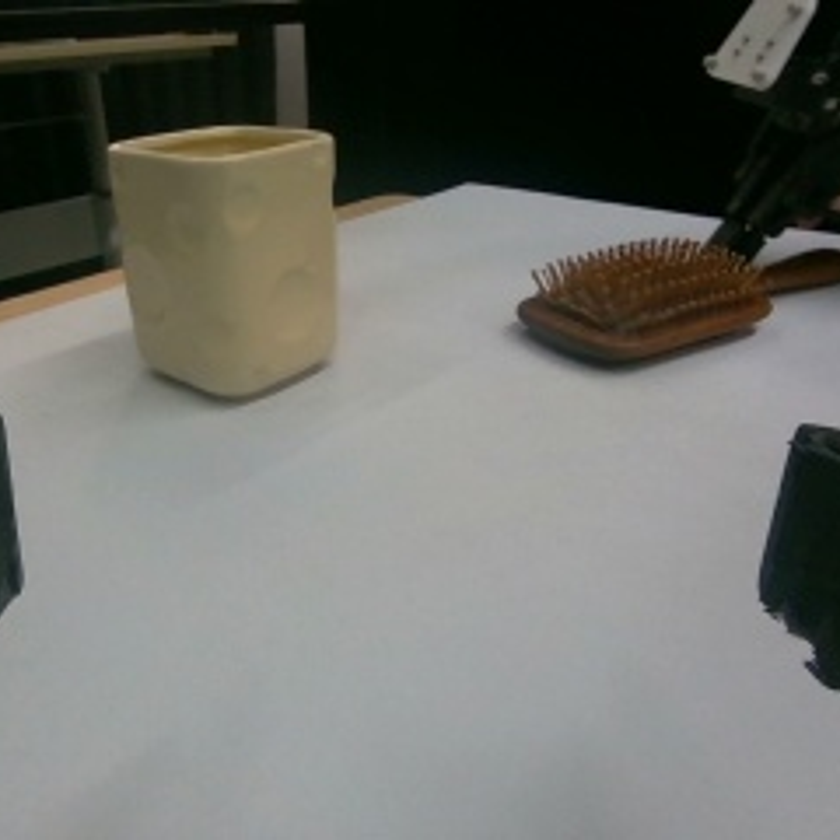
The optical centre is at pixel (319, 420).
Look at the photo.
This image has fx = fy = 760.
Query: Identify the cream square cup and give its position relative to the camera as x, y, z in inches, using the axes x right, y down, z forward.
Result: (-1.5, -3.7, 11.9)
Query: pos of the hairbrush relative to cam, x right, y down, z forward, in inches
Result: (5.9, -2.2, 14.3)
